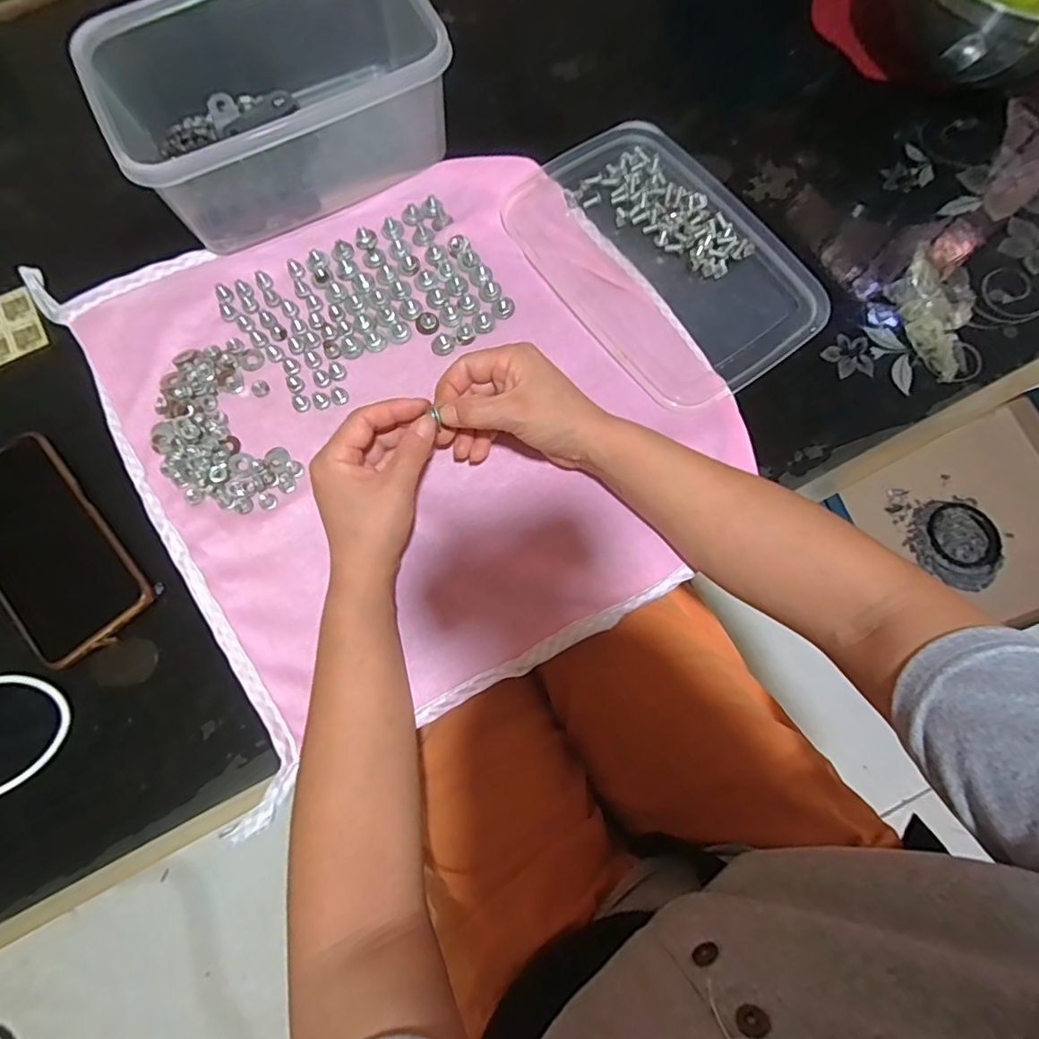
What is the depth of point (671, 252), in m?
0.45
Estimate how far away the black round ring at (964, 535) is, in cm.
88.1
